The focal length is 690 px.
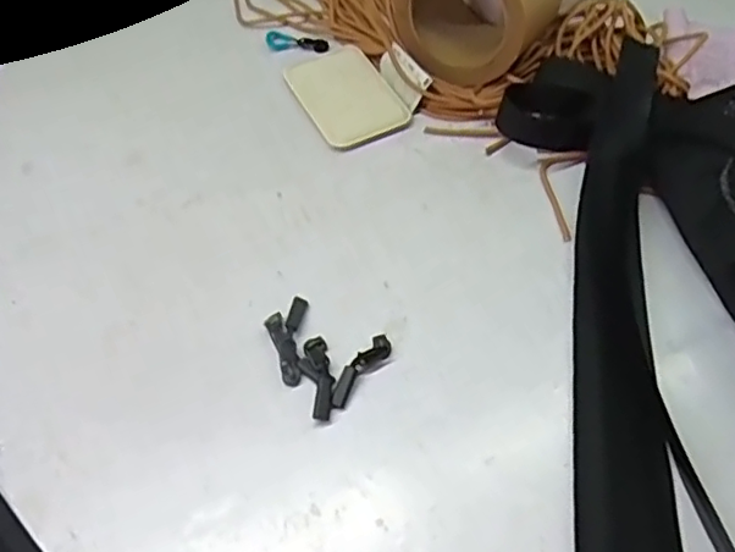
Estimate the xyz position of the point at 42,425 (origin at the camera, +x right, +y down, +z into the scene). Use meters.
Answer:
(-0.183, 0.084, 0.389)

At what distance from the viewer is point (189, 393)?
1.313 ft

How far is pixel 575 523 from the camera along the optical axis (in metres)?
0.346

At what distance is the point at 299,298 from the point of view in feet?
1.407

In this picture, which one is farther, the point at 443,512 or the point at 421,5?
the point at 421,5

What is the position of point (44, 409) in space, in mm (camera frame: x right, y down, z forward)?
(-185, 76, 395)

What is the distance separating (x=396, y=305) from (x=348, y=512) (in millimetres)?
130

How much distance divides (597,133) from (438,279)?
0.495 feet

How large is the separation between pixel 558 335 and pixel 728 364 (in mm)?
100

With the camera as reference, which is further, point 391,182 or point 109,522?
point 391,182

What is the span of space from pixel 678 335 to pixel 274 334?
0.241 meters

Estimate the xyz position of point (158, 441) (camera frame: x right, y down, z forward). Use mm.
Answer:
(-117, 92, 385)

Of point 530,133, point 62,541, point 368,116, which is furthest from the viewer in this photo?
point 368,116

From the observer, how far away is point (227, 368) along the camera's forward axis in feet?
1.338

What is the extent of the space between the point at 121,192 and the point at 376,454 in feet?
0.877

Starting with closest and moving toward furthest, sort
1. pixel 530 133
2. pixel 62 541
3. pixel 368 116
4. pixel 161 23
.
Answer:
pixel 62 541 < pixel 530 133 < pixel 368 116 < pixel 161 23

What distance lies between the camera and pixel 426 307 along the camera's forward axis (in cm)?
42.9

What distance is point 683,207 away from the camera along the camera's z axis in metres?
0.447

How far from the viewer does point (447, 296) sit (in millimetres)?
433

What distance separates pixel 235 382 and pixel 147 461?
63 mm

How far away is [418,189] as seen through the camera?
48.8 cm

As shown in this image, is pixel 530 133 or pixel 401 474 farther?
pixel 530 133

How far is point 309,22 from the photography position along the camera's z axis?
59.5cm
